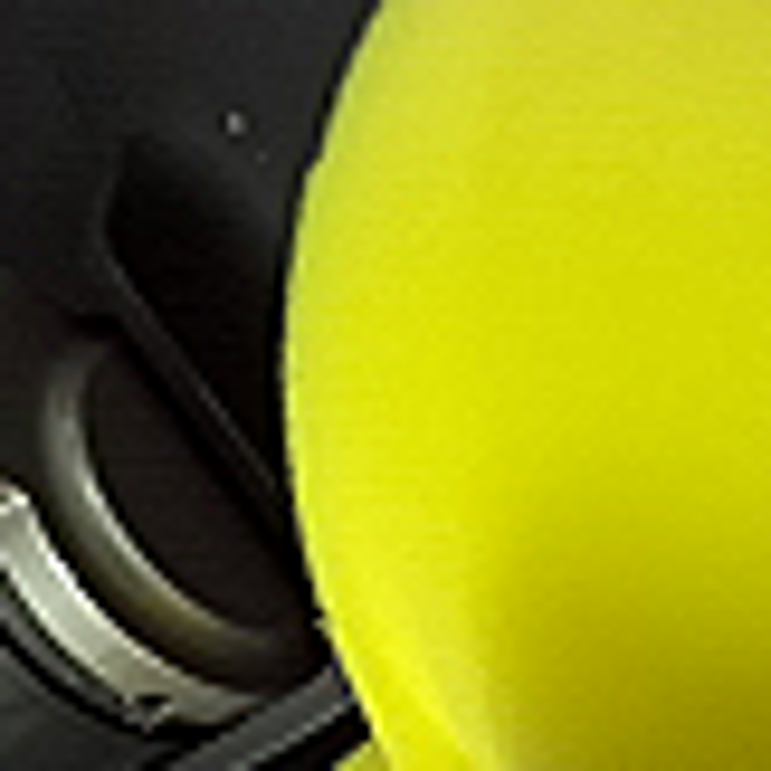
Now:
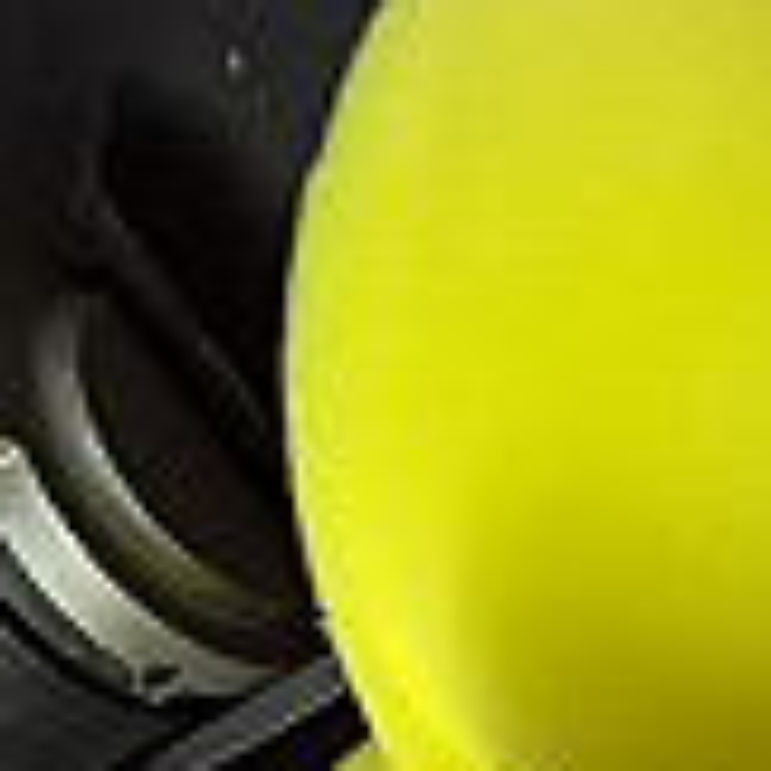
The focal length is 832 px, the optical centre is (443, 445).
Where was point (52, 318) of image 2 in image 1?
[58, 368]
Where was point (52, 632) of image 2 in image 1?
[51, 661]
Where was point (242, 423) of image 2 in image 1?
[239, 469]
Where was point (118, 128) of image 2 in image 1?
[126, 188]
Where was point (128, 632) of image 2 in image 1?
[119, 662]
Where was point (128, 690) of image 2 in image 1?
[121, 715]
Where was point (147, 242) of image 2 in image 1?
[149, 296]
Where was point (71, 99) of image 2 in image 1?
[87, 158]
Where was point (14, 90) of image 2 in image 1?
[36, 149]
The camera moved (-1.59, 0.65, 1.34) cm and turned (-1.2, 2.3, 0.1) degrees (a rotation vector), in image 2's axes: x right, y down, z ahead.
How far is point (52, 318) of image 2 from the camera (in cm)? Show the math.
Match in image 1: (58, 368)
Lens distortion: small
Corrected for the turn = (58, 368) rotated by (1.2, -2.3, -0.1) degrees = (16, 349)
Parallax in x = 16 - 52 = -36 px
Pixels from centre = 16 - 443 = -427 px
Depth = (focal length * move right - pixels from centre * move ahead) / parallax = (832 * (-1.59) - (-427) * 1.34) / (-36) = (-1322.88 - (-572.18)) / (-36) = -750.7 / (-36) = 20.9 cm
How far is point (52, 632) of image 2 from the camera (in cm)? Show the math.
Match in image 1: (51, 661)
Lens distortion: small
Corrected for the turn = (51, 661) rotated by (1.2, -2.3, -0.1) degrees = (12, 647)
Parallax in x = 12 - 52 = -40 px
Pixels from centre = 12 - 443 = -431 px
Depth = (focal length * move right - pixels from centre * move ahead) / parallax = (832 * (-1.59) - (-431) * 1.34) / (-40) = (-1322.88 - (-577.54)) / (-40) = -745.34 / (-40) = 18.6 cm
